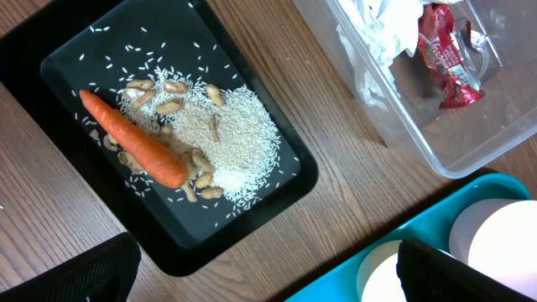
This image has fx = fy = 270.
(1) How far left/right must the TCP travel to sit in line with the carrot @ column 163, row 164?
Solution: Roughly 10.1 cm to the left for the carrot.
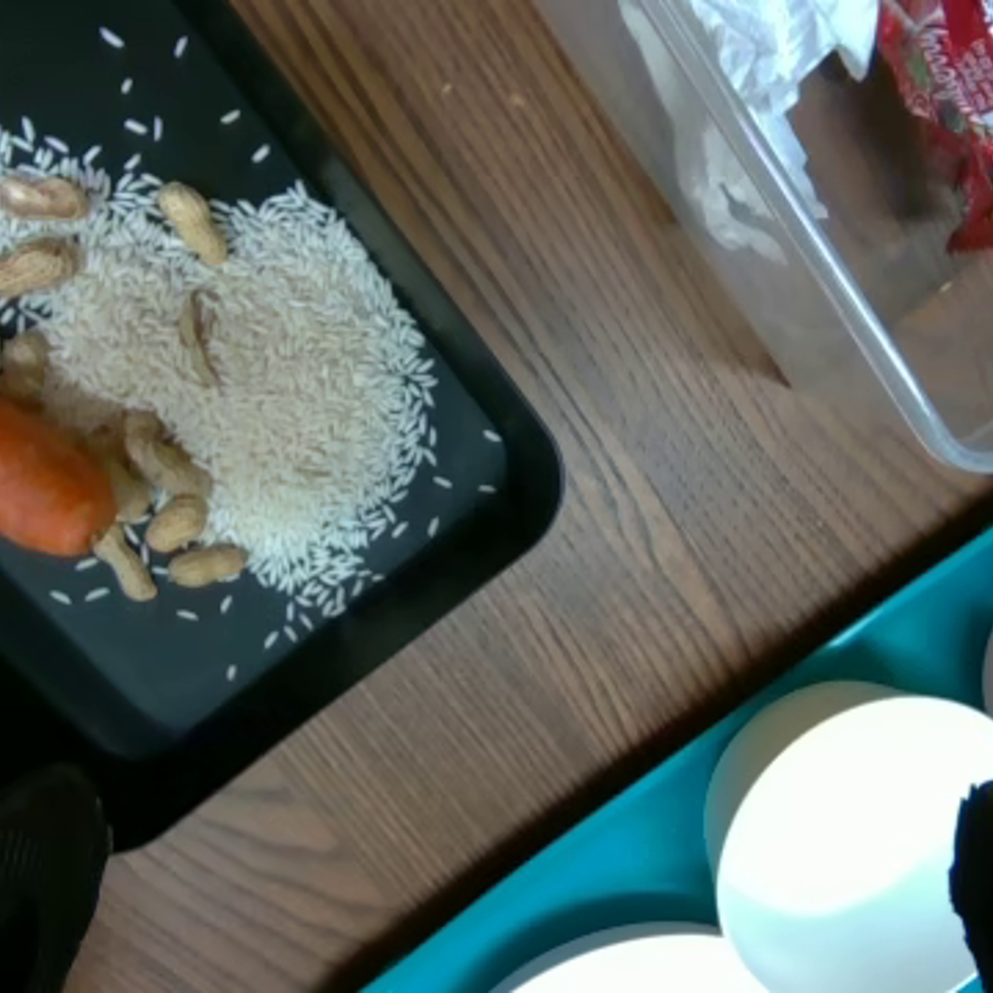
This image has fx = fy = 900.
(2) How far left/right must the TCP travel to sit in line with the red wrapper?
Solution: Roughly 11.7 cm to the right for the red wrapper.
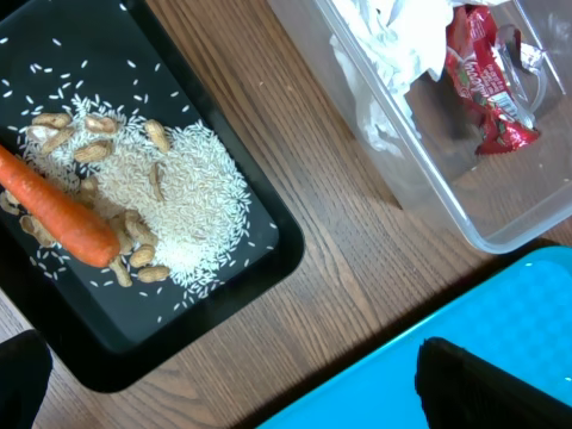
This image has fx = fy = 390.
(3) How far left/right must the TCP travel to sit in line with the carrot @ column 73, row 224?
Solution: Roughly 11.0 cm to the left for the carrot.
